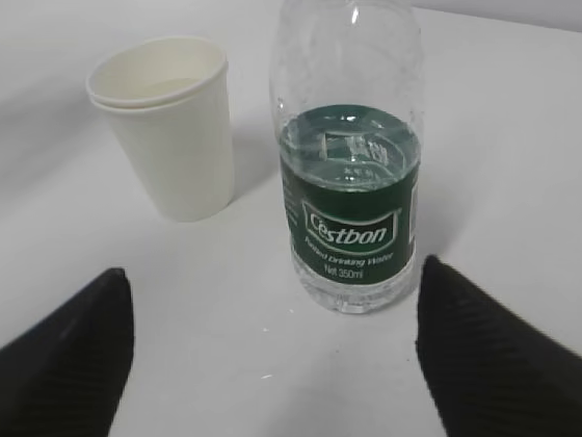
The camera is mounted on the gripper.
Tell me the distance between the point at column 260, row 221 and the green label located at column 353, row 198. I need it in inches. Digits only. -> 4.7
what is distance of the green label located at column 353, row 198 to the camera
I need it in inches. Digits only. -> 7.5
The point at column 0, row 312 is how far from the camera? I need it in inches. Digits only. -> 10.8
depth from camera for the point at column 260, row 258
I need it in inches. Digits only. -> 11.0
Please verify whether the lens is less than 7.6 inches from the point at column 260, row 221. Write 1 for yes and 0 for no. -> 0
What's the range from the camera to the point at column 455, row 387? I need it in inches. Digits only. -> 4.0
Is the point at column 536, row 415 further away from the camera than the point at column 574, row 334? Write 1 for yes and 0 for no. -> 0
